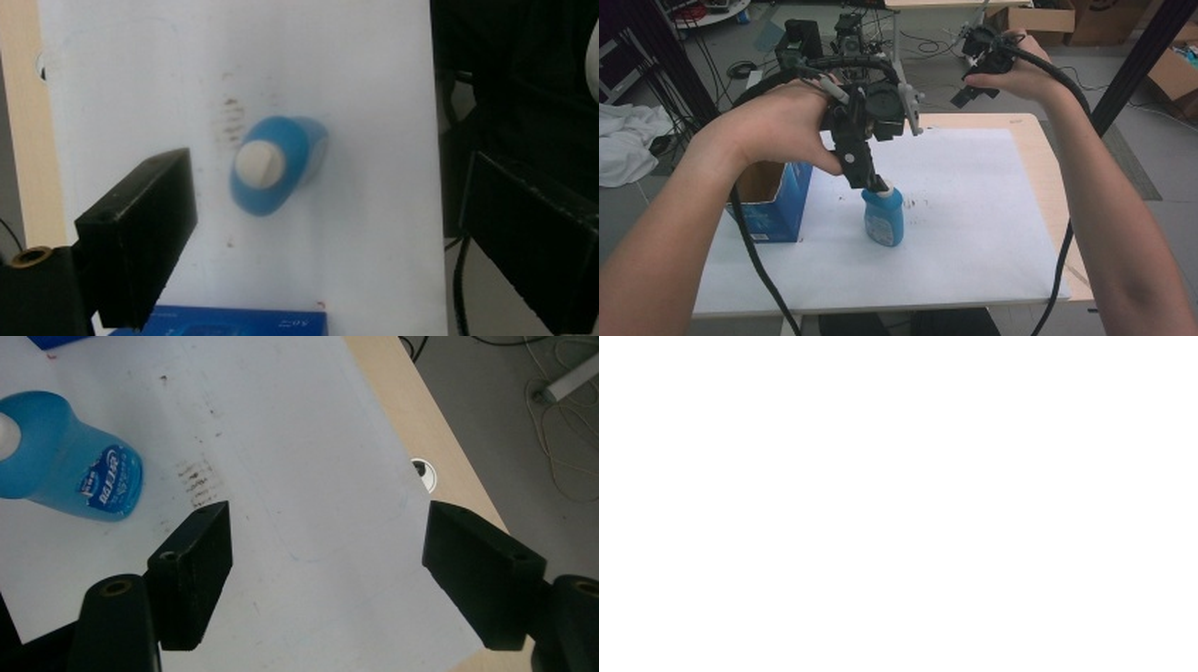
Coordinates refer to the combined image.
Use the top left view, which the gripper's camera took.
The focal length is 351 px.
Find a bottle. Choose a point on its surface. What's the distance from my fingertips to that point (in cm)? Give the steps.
Where the fingertips would meet: at (323, 180), depth ≈ 11.4 cm
Bottle: at (277, 164), depth ≈ 23.3 cm
Ahead = object depth - fingertip depth = 23.3 - 11.4 = 11.9 cm
Right of the fingertips ≈ -2.0 cm
Down from the fingertips ≈ -0.3 cm
Distance = √(ahead² + right² + down²) = √(11.9² + (-2.0)² + (-0.3)²) = 12.1 cm
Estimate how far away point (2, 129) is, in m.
1.295
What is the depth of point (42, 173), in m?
0.515
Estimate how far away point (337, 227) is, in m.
0.421
